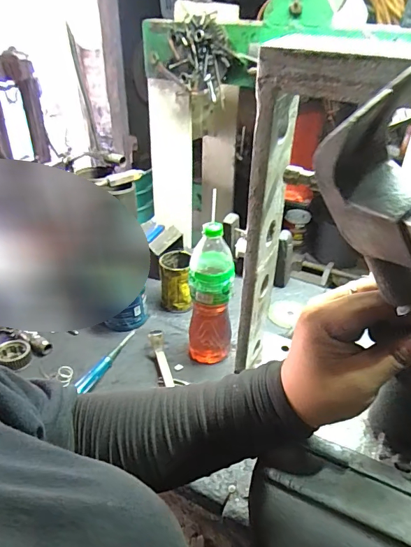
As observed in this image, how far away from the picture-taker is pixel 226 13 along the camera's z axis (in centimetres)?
107.9

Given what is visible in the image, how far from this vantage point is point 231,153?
4.472 feet

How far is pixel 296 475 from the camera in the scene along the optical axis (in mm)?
288

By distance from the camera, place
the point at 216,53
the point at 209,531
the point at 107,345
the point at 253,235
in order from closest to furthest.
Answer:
1. the point at 253,235
2. the point at 209,531
3. the point at 107,345
4. the point at 216,53

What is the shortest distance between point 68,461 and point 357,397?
0.175 m

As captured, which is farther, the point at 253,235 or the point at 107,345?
the point at 107,345

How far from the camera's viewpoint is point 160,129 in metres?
1.221

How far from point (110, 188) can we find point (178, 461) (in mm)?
691

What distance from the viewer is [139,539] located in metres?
0.199

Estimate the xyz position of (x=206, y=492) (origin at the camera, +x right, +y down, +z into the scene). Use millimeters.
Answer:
(2, 306, 550)

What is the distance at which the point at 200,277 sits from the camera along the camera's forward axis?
661mm

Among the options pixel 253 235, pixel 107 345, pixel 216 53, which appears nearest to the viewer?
pixel 253 235

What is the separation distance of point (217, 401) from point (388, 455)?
14.0 centimetres

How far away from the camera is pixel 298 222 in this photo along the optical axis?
2855mm

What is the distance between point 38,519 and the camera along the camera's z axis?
0.577 feet

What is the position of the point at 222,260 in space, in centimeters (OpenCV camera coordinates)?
(3.0, -2.2, 70.1)

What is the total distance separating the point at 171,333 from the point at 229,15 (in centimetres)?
84.4

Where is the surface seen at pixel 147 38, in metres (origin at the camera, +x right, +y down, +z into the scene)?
(-0.144, -0.582, 1.036)

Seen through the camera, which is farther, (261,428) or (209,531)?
(209,531)

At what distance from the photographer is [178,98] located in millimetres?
1062

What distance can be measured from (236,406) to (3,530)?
0.166 metres

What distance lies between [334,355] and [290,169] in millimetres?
124

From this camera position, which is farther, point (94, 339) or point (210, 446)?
point (94, 339)
